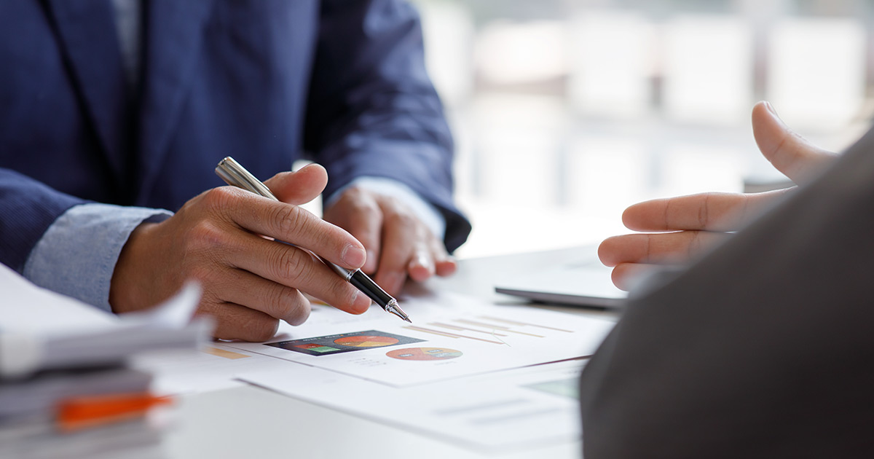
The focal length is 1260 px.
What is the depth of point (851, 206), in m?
0.443
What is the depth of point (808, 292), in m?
0.447
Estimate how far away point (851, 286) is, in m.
0.443
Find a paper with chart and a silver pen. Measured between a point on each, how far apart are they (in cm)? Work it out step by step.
Paper with chart: at (434, 340), depth ~ 68.6 cm
Silver pen: at (350, 277), depth ~ 71.0 cm
Difference across the image ~ 5.8 cm
Depth difference = 71.0 - 68.6 = 2.4 cm
Distance = sqrt(difference across the image**2 + depth difference**2) = sqrt(5.8**2 + 2.4**2) = 6.3 cm
